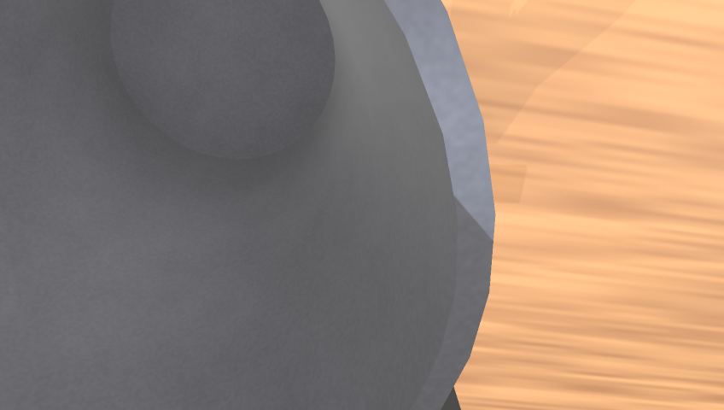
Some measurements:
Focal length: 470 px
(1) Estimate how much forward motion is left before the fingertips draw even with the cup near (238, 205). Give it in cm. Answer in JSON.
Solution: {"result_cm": 2.6}
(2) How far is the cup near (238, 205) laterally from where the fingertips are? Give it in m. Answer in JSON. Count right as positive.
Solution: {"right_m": -0.042}
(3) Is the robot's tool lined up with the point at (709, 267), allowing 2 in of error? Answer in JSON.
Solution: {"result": false}
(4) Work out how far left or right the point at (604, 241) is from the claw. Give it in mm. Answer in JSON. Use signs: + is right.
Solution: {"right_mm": 71}
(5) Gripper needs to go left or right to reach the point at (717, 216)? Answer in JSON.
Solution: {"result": "right"}
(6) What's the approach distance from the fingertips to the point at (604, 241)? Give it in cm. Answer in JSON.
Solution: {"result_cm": 5.8}
